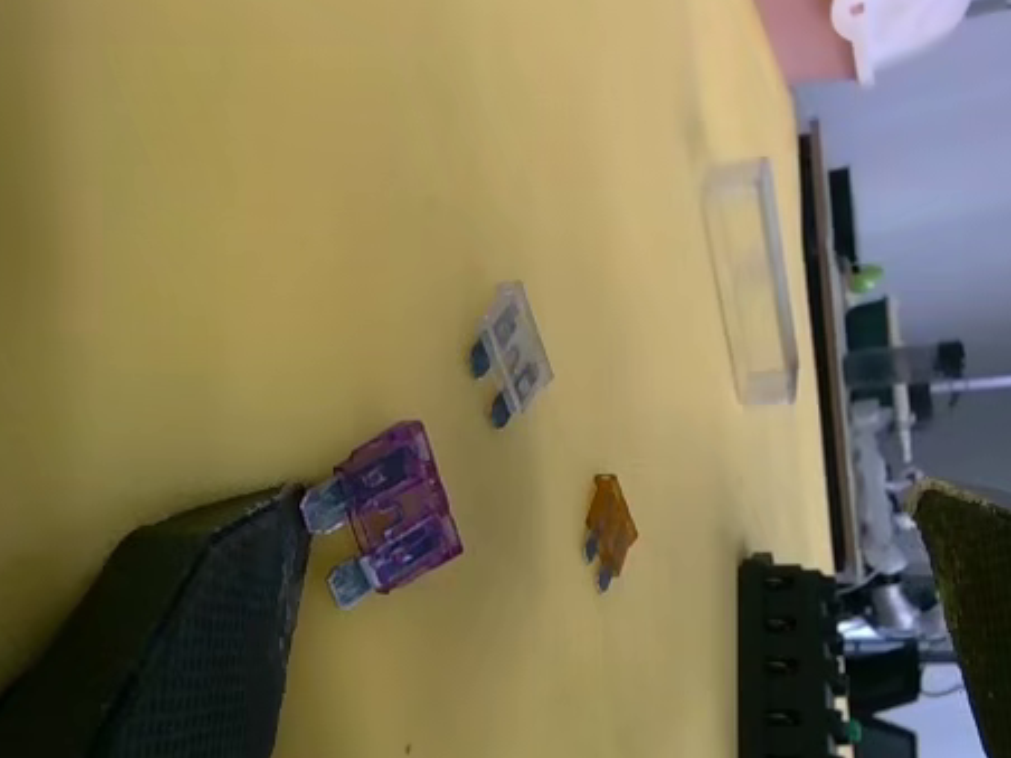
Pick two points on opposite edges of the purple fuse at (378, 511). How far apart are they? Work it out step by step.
True size: about 1.6 cm
Edge pixels: (356, 451), (404, 581)
Size in the image = sqrt((404 - 356)^2 + (581 - 451)^2) = 139 px
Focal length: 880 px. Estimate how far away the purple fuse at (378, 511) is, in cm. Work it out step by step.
Depth = focal length * true size / size in the image = 880 * 1.6 / 139 = 10.1 cm
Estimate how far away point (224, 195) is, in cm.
9.0
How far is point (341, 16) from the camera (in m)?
0.11
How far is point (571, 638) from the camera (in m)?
0.16
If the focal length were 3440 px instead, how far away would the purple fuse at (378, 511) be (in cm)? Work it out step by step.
Depth = focal length * true size / size in the image = 3440 * 1.6 / 139 = 39.6 cm
